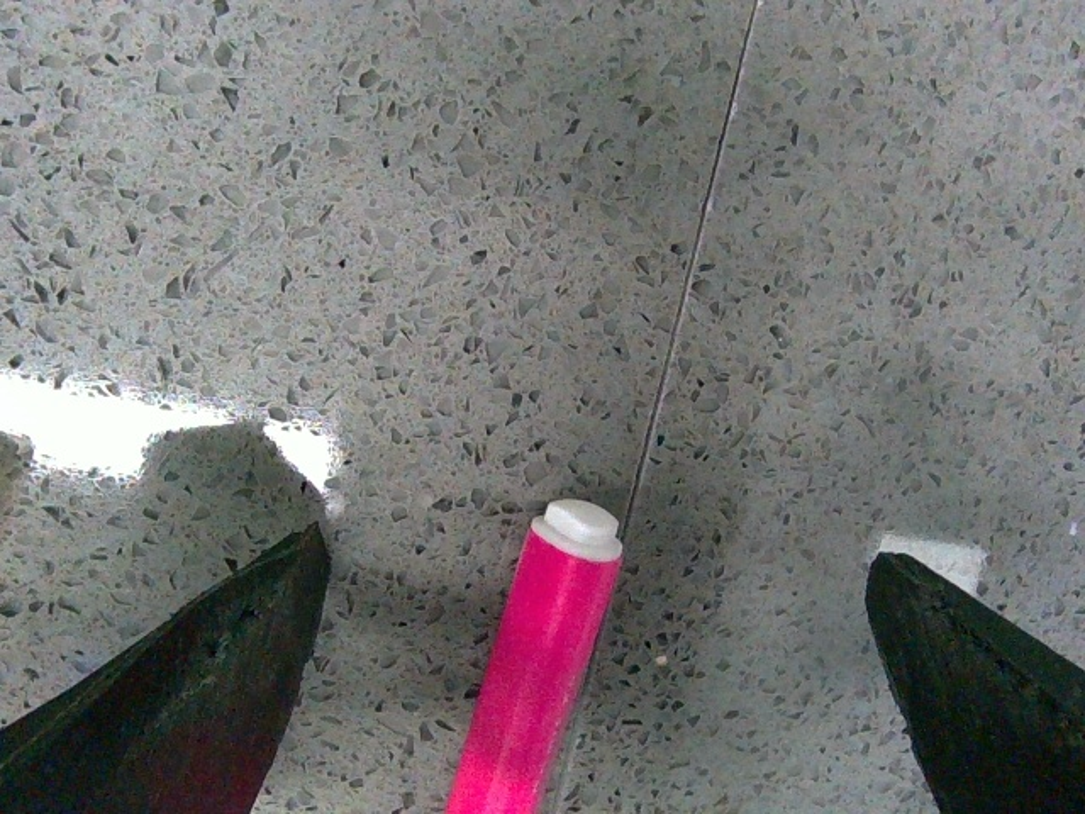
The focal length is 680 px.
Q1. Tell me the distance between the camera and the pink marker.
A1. 10.0 cm.

